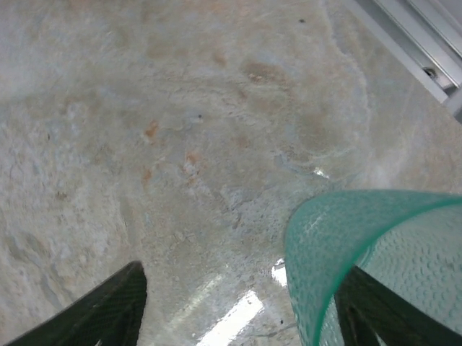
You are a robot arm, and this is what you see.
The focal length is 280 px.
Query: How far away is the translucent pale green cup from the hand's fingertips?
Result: 4.0 inches.
